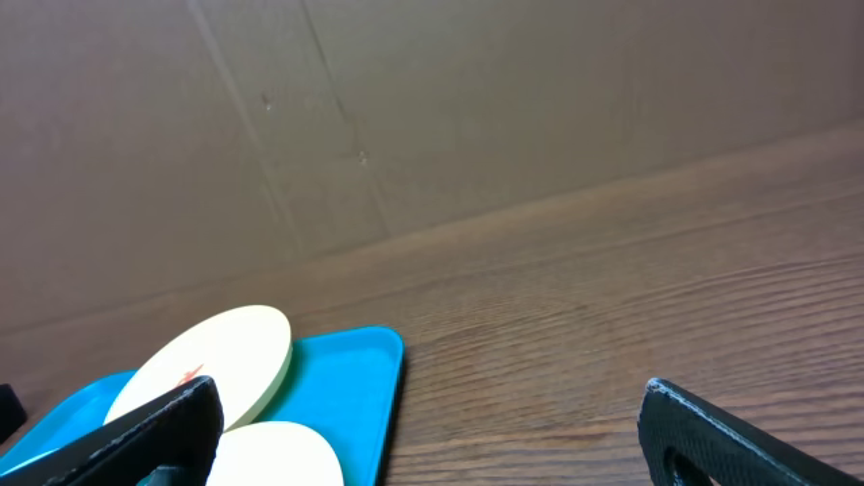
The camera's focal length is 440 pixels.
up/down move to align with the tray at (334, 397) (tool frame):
Down 21.0 cm.
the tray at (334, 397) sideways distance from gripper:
Left 8.3 cm.
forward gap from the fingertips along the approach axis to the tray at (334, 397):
21.6 cm.
